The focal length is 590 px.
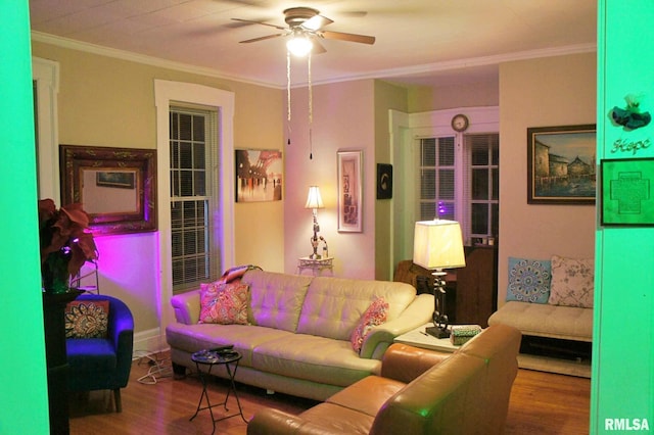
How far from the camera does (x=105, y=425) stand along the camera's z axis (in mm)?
4070

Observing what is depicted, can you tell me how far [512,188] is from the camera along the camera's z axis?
5863 millimetres

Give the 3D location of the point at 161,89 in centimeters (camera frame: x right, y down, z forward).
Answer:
(-164, -127, 584)

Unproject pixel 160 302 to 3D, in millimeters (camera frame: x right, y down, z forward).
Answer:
(-1661, 853, 5879)

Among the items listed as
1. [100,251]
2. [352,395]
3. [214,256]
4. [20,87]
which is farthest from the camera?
[214,256]

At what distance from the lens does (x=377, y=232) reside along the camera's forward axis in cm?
680

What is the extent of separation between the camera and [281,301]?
5172 millimetres

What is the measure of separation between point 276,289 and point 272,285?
0.24 ft

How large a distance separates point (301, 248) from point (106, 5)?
3877 millimetres

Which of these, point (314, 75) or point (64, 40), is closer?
point (64, 40)

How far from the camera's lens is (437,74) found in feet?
21.0

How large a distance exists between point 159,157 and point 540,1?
3.72 meters

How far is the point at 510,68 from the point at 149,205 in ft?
12.4

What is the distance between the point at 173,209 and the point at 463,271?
3130mm

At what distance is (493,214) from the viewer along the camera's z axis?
23.0 ft

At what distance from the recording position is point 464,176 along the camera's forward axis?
717 cm

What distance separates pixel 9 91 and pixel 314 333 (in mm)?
4131

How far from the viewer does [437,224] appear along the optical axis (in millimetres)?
3836

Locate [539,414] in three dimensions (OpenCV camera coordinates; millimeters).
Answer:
(1485, 1378, 4117)

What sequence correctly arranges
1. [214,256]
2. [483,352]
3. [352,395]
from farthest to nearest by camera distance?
1. [214,256]
2. [352,395]
3. [483,352]

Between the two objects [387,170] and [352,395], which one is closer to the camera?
[352,395]

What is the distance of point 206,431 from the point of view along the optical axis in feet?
13.0
